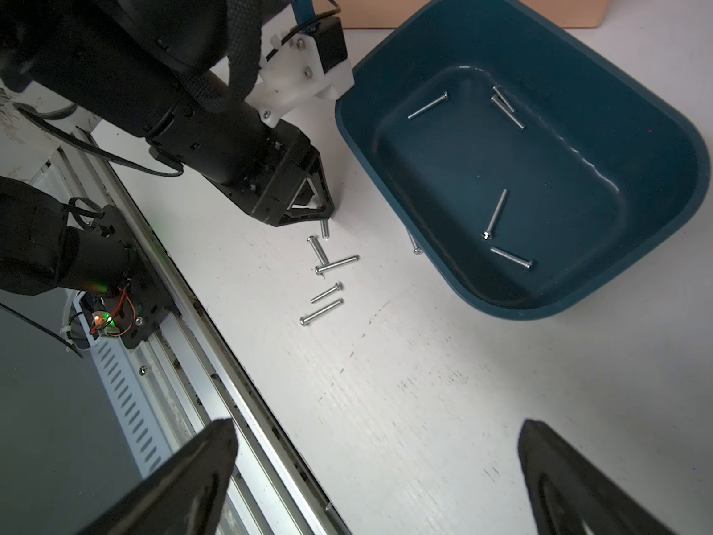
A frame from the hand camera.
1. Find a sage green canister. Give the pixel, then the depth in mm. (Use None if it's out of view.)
None
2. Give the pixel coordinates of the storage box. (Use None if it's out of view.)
x=663, y=138
